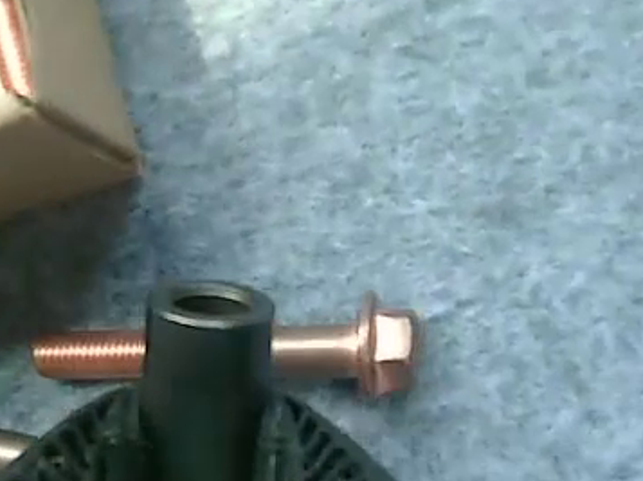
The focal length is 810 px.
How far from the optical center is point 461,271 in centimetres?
15.6

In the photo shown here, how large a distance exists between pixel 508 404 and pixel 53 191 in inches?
3.76

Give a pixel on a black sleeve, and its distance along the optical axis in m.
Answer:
[208, 350], 0.109 m

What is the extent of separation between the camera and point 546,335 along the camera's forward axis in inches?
6.06

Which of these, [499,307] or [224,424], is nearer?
[224,424]

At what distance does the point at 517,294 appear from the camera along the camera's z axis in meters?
0.155

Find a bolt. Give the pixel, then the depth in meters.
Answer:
(371, 346), 0.141 meters

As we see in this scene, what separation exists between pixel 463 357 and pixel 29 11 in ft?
0.318

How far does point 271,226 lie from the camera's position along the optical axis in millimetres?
161

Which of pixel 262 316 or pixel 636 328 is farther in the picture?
pixel 636 328

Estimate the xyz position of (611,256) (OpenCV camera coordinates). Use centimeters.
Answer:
(5.2, 0.3, 15.4)

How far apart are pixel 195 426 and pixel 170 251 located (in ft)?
0.190

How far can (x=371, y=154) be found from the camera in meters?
0.160

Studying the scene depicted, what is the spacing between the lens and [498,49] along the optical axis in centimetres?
15.9

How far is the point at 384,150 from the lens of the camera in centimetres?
15.9

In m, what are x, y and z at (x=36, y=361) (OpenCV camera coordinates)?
(-0.057, 0.024, 0.157)

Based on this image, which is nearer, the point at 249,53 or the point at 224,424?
the point at 224,424

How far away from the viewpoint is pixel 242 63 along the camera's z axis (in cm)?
16.4

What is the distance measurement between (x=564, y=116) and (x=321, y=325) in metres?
0.059
